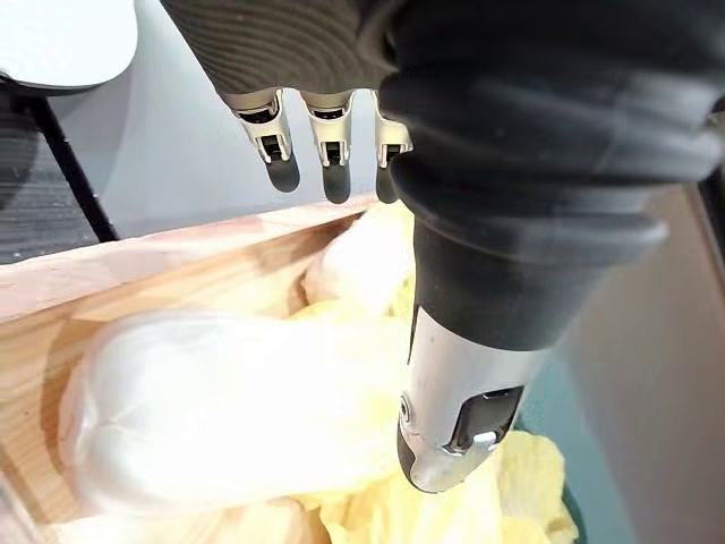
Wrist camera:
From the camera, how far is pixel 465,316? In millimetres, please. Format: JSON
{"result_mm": 76}
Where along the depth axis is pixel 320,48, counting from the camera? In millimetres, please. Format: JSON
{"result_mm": 70}
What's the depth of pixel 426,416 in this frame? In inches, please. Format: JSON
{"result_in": 4.0}
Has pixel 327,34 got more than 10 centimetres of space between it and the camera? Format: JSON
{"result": false}
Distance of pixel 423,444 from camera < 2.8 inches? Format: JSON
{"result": false}
